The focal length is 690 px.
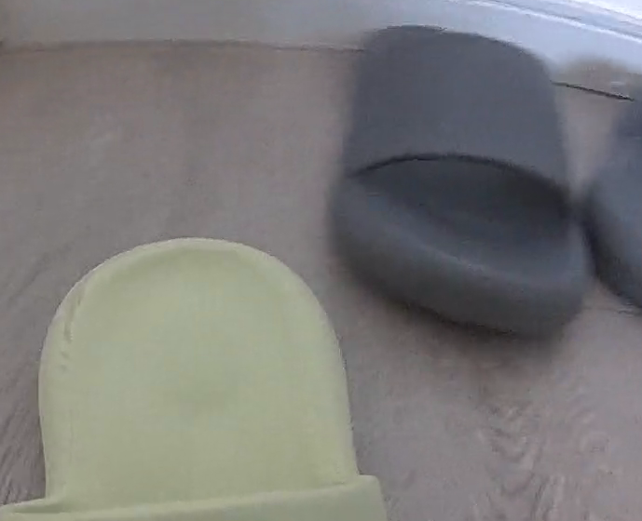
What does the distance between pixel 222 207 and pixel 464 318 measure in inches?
5.37

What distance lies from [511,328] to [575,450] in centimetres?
5.9

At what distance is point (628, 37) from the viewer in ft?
1.57

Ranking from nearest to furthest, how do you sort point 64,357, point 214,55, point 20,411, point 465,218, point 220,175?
point 64,357, point 20,411, point 465,218, point 220,175, point 214,55

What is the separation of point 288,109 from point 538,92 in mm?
163

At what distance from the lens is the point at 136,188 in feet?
1.18

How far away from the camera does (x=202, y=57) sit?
0.49 m

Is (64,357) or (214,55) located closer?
(64,357)

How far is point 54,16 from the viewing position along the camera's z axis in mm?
442

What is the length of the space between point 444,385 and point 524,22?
31.1cm

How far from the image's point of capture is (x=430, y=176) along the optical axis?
1.022 ft

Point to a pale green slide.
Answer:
(200,398)

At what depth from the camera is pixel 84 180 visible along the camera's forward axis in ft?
1.19

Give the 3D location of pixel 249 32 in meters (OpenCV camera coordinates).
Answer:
(-0.045, -0.161, 0.465)

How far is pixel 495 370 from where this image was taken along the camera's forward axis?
0.956 feet

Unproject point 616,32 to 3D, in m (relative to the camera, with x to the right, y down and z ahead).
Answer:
(0.227, -0.182, 0.479)

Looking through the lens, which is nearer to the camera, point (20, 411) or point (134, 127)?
point (20, 411)

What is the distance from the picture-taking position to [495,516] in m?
0.24
